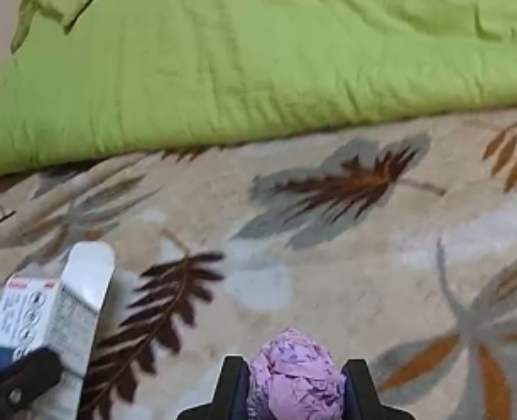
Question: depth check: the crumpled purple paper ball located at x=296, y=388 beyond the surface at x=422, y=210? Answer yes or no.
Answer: No.

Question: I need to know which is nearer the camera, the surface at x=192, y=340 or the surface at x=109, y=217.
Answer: The surface at x=192, y=340.

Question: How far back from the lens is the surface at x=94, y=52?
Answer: 48.6 cm.

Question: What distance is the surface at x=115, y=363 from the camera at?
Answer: 24.9 cm.

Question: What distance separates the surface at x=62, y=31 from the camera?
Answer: 50.6 cm.

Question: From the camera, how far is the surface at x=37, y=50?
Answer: 51.4 cm.

